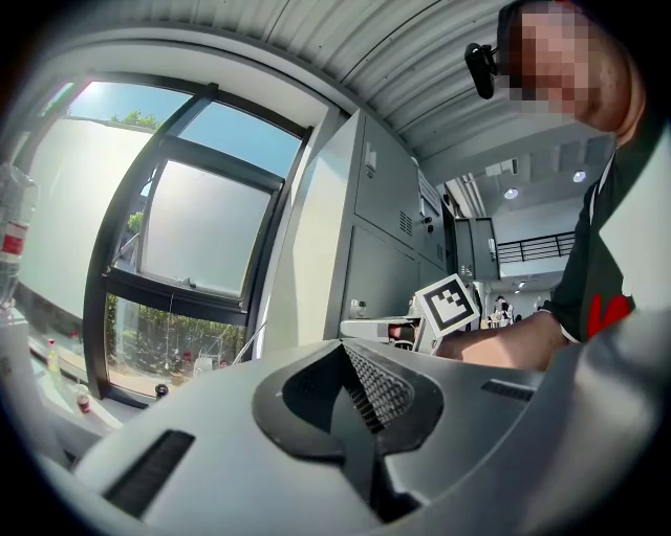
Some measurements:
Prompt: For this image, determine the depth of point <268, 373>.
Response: From where the picture was taken, point <268, 373> is about 6.4 centimeters away.

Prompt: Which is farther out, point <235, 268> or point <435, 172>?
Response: Between point <235, 268> and point <435, 172>, the greater distance from the camera belongs to point <435, 172>.

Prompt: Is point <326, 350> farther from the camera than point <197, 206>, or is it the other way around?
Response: Between point <197, 206> and point <326, 350>, the one that lies farther from the camera is point <197, 206>.

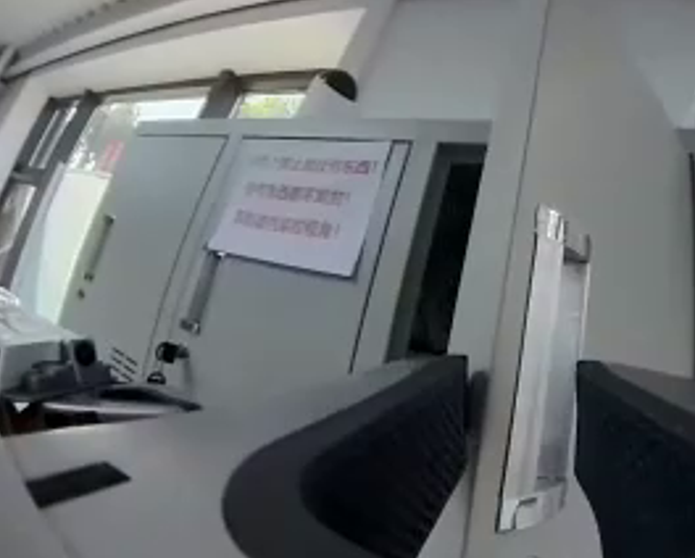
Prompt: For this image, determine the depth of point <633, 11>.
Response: From where the picture was taken, point <633, 11> is about 70.1 centimeters away.

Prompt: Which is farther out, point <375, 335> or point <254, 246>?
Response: Between point <375, 335> and point <254, 246>, the greater distance from the camera belongs to point <254, 246>.

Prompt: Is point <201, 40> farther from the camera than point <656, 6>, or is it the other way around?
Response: Between point <656, 6> and point <201, 40>, the one that lies farther from the camera is point <201, 40>.

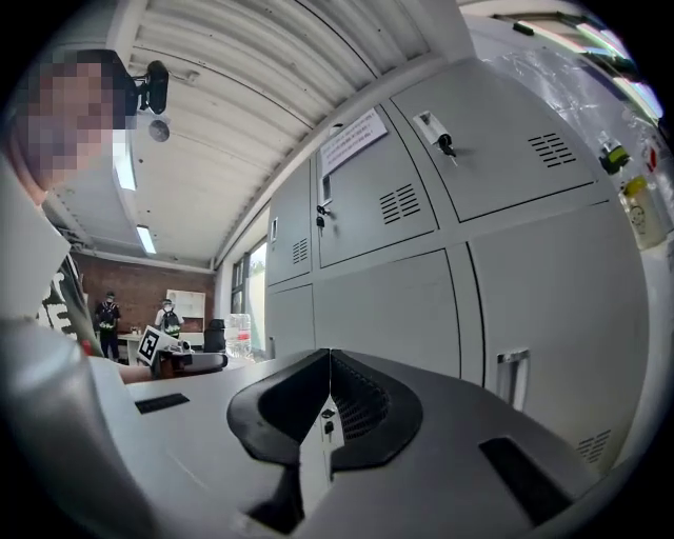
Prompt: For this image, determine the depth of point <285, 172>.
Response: From where the picture was taken, point <285, 172> is about 146.9 centimeters away.

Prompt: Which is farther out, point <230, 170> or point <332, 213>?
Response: Between point <230, 170> and point <332, 213>, the greater distance from the camera belongs to point <230, 170>.

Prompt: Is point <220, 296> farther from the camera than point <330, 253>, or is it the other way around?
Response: Between point <330, 253> and point <220, 296>, the one that lies farther from the camera is point <220, 296>.

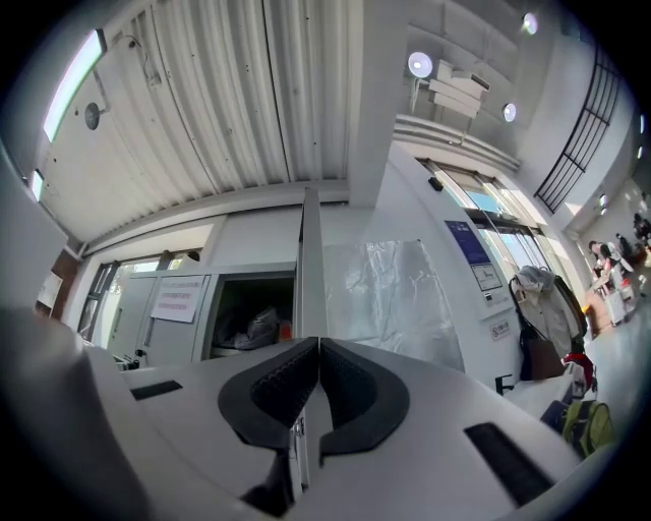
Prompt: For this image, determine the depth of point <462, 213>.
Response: From where the picture was taken, point <462, 213> is about 123.3 centimeters away.

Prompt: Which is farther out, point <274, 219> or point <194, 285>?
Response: Between point <274, 219> and point <194, 285>, the greater distance from the camera belongs to point <274, 219>.

